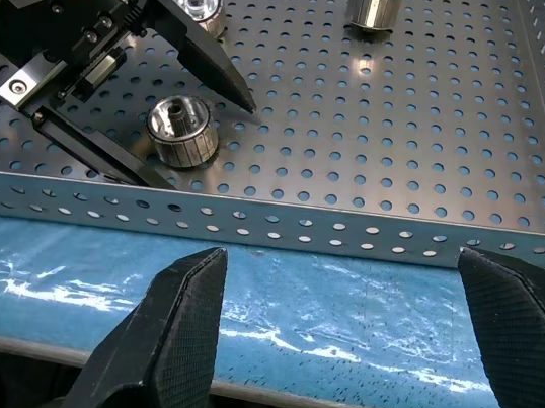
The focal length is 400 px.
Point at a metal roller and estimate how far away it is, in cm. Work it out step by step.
Location: (183, 131)
Edges: (170, 96), (195, 166)
Apparent span = sqrt((195 - 170)^2 + (166 - 96)^2) = 74 px
Actual span ≈ 3.9 cm
Depth = focal length * actual span / apparent span = 400 * 3.9 / 74 = 21.1 cm
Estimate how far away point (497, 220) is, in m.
0.21
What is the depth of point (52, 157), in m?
0.22
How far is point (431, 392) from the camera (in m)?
0.17
